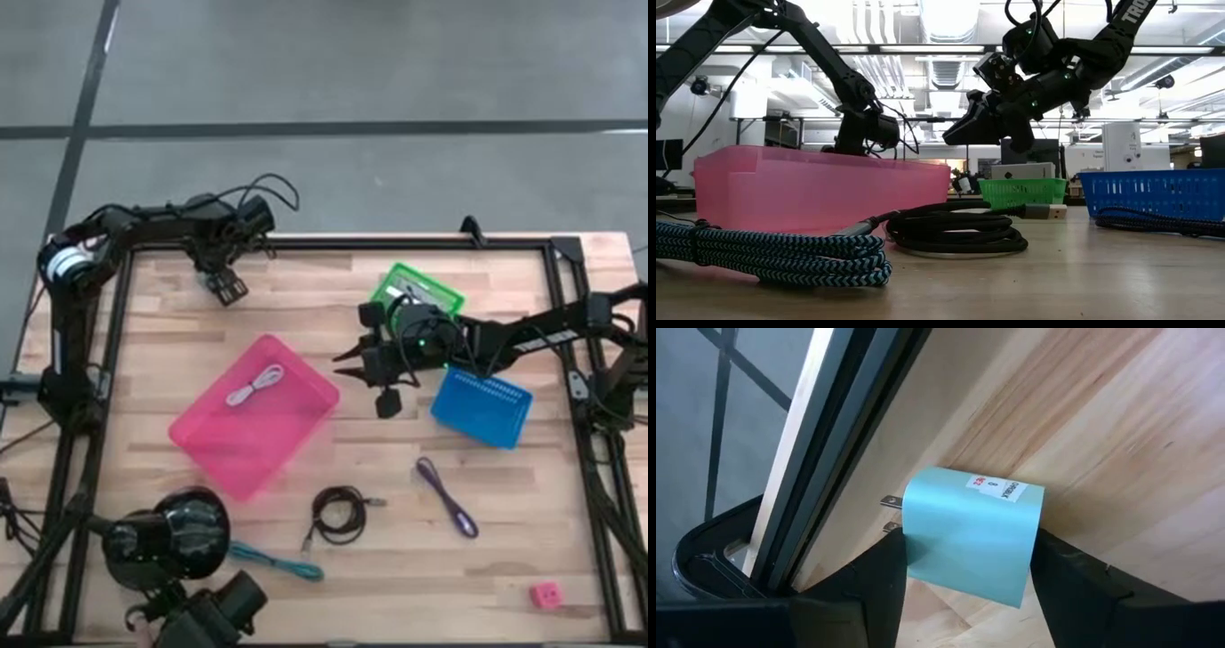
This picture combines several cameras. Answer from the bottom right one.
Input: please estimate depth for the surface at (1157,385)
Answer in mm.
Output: 73
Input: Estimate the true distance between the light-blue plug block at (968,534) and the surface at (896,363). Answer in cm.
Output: 6.1
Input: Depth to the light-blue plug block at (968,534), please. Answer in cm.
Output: 9.4
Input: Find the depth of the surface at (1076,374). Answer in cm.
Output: 7.9
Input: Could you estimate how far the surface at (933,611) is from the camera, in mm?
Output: 147
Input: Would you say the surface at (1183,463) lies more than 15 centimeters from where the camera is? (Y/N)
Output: N
